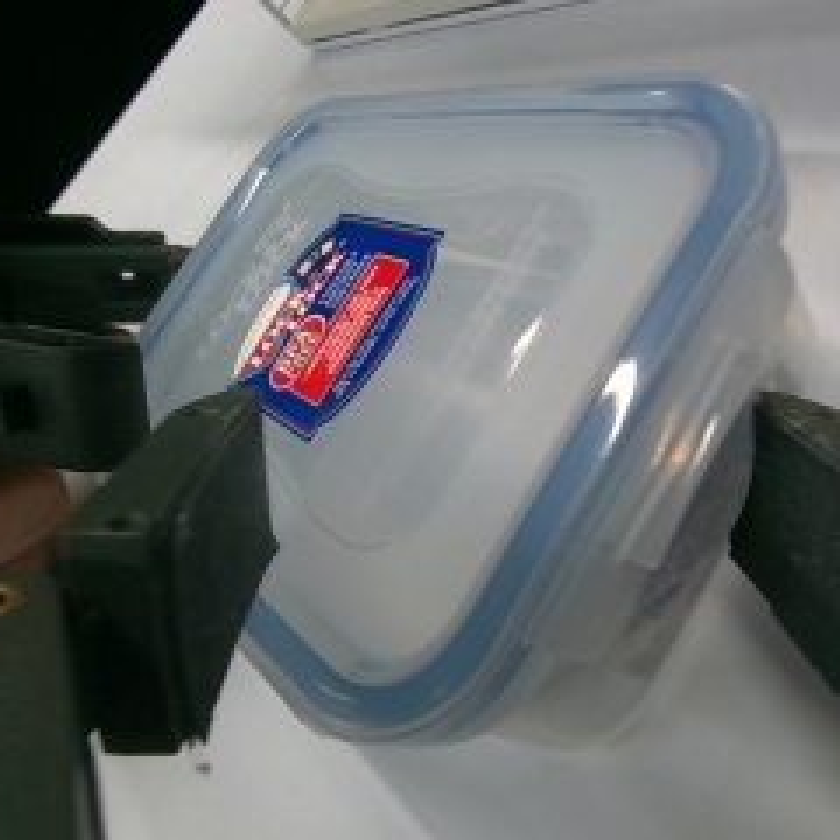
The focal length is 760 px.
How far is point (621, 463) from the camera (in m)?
0.084
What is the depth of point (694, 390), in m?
0.087
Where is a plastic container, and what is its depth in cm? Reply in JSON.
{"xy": [484, 281], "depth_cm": 10.8}
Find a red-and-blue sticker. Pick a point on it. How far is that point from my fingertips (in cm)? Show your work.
Where the fingertips would meet: pixel (520, 463), depth ≈ 11.2 cm
Red-and-blue sticker: pixel (323, 341), depth ≈ 12.6 cm
Forward = object depth - fingertip depth = 12.6 - 11.2 = 1.4 cm
Right of the fingertips ≈ -3.1 cm
Down from the fingertips ≈ -1.9 cm
Total distance = √(forward² + right² + down²) = √(1.4² + (-3.1)² + (-1.9)²) = 3.9 cm
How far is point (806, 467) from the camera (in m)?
0.080
